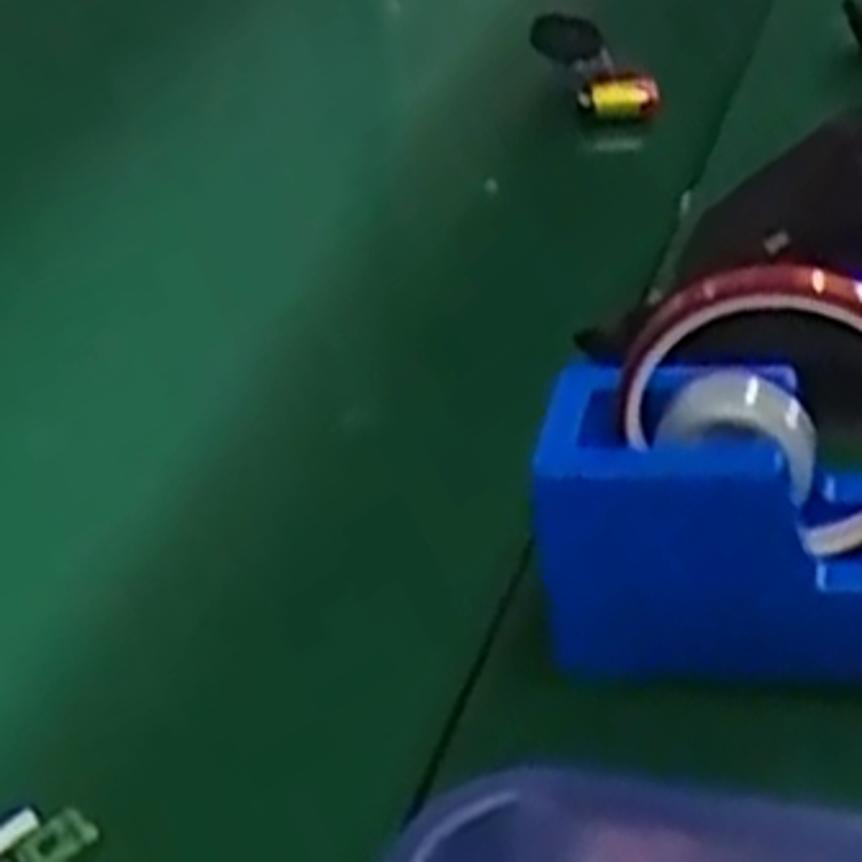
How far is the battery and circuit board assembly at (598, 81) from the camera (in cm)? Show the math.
Opposite edges: (557, 12), (635, 149)
Actual span ~ 7.2 cm
Span in pixels = sqrt((635 - 557)**2 + (149 - 12)**2) = 158 px
Focal length ~ 1860 px
Distance from the camera = focal length * actual span / span in pixels = 1860 * 7.2 / 158 = 84.8 cm
